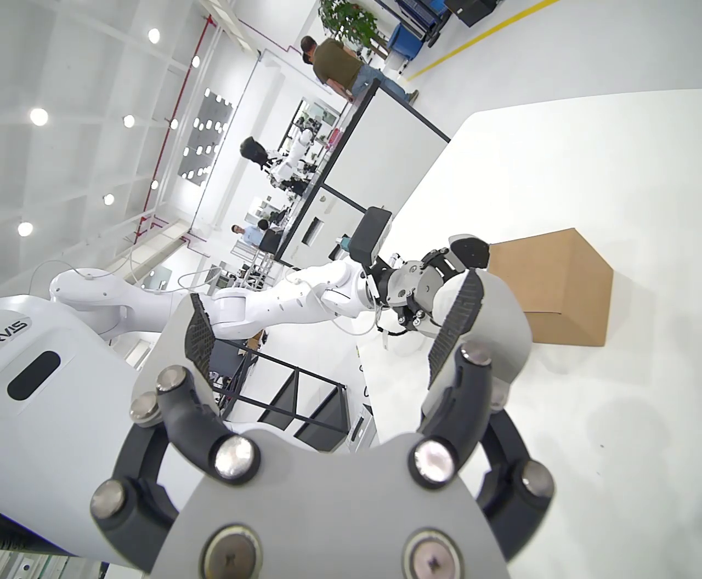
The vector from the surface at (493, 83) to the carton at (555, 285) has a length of 2257 millimeters.
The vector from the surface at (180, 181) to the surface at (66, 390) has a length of 6062 millimeters.
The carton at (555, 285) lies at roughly 217 millimeters from the camera.
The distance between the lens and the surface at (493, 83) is 1771 millimeters.
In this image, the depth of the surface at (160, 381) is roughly 76 millimeters.
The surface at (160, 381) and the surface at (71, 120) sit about 5022 millimeters from each other.
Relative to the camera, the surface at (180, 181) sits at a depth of 5210 millimeters.
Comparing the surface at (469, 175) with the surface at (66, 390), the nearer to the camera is the surface at (66, 390).
